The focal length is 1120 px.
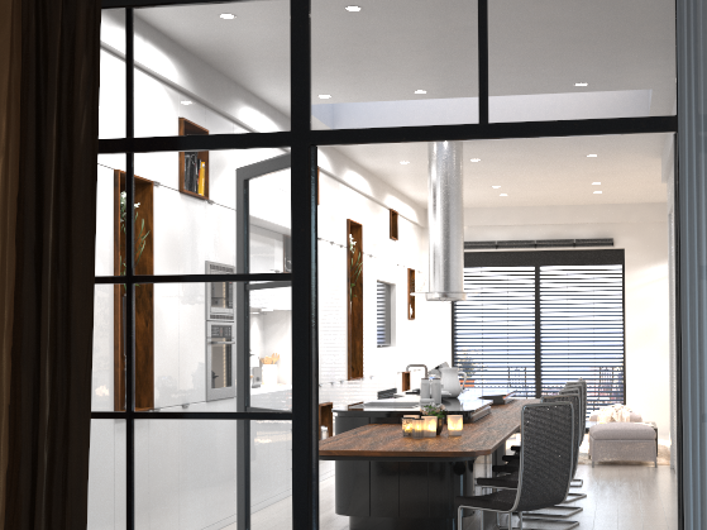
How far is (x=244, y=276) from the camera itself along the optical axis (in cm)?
420

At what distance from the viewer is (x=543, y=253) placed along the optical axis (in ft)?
54.2

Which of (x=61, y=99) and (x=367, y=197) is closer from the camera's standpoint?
(x=61, y=99)

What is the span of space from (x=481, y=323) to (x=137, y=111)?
42.5 feet

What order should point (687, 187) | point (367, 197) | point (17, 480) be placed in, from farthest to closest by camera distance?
point (367, 197), point (17, 480), point (687, 187)

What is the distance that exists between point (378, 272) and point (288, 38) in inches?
379

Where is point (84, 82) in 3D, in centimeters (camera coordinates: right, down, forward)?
(-94, -63, 402)

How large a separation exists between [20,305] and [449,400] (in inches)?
217

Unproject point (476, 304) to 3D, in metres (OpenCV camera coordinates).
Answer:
(1.85, 0.59, 16.78)

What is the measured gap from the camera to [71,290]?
3958 millimetres

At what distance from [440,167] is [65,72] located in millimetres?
6916

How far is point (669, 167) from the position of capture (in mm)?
11013

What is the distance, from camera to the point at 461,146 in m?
10.8

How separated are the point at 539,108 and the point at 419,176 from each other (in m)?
9.52

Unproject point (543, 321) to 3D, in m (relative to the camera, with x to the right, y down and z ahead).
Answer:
(2.85, 0.85, 16.69)

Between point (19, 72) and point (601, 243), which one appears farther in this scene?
point (601, 243)

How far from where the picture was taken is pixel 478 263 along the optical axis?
16.7 m

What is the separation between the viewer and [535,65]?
158 inches

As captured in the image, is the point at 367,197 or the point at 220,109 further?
the point at 367,197

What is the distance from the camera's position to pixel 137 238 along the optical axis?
14.2ft

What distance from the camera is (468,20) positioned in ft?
13.4

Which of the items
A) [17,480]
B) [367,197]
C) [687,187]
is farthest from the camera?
[367,197]

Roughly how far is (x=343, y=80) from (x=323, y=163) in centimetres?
696
